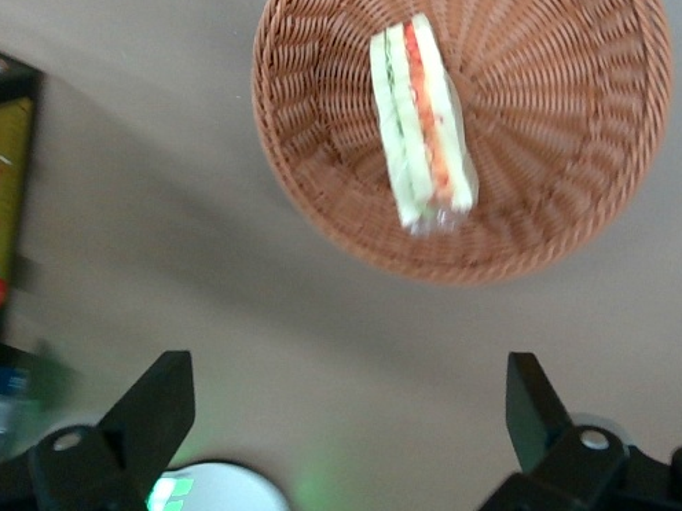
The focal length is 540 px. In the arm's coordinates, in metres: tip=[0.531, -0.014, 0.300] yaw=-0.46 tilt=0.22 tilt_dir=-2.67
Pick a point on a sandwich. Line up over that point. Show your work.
Sandwich: pixel (424, 125)
Spot straight below the gripper: (412, 169)
Offset right in the image ≈ 0.006 m
Offset up in the image ≈ 0.024 m
Image right, in the arm's axes = (cos(yaw), sin(yaw)) = (cos(-0.46), sin(-0.46)) = (0.896, -0.444)
Image up, in the arm's axes = (-sin(yaw), cos(yaw)) = (0.444, 0.896)
Move = offset right × image right + offset up × image up = 0.006 × (0.896, -0.444) + 0.024 × (0.444, 0.896) = (0.016, 0.019) m
Goal = tip + move = (0.531, -0.014) + (0.016, 0.019) = (0.547, 0.005) m
Length of the move = √(0.016² + 0.019²) = 0.025 m
Lined up before the move (within 0.02 m)? 0.025 ≥ 0.02, so no
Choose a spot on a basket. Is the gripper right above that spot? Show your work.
Basket: pixel (556, 32)
Spot straight below the gripper: (412, 169)
Offset right in the image ≈ 0.096 m
Offset up in the image ≈ 0.079 m
Image right, in the arm's axes = (cos(yaw), sin(yaw)) = (cos(-0.46), sin(-0.46)) = (0.896, -0.444)
Image up, in the arm's axes = (-sin(yaw), cos(yaw)) = (0.444, 0.896)
Move = offset right × image right + offset up × image up = 0.096 × (0.896, -0.444) + 0.079 × (0.444, 0.896) = (0.121, 0.028) m
Goal = tip + move = (0.531, -0.014) + (0.121, 0.028) = (0.652, 0.014) m
Length of the move = √(0.121² + 0.028²) = 0.124 m
Lined up (within 0.02 m)? 0.124 ≥ 0.02, so no
